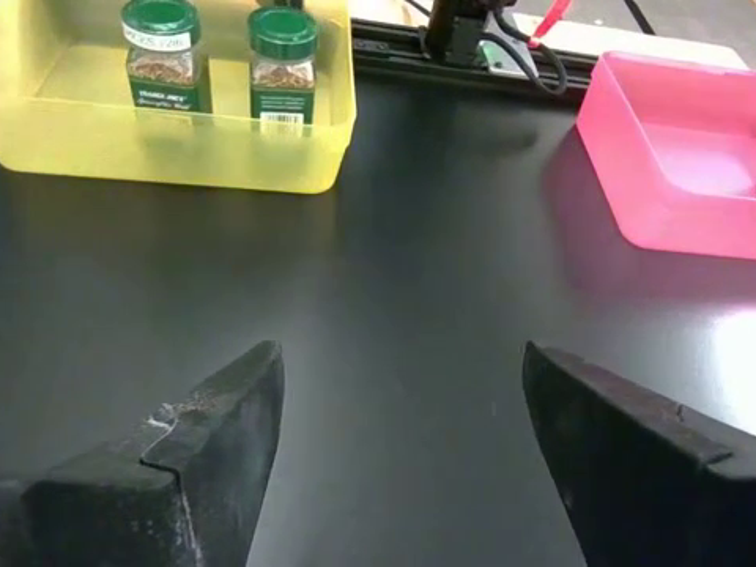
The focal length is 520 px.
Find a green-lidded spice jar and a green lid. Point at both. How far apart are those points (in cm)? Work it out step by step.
Green-lidded spice jar: pixel (166, 62), depth ≈ 30.4 cm
Green lid: pixel (281, 25), depth ≈ 31.5 cm
Offset in the image plane ≈ 7.2 cm
Depth offset = 31.5 − 30.4 = 1.1 cm
Straight-line distance = √(offset in the image plane² + depth offset²) = √(7.2² + 1.1²) = 7.3 cm
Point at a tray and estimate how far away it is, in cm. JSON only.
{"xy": [690, 126], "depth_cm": 51.3}
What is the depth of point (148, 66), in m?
0.304
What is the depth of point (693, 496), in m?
0.060
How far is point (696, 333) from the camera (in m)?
0.359
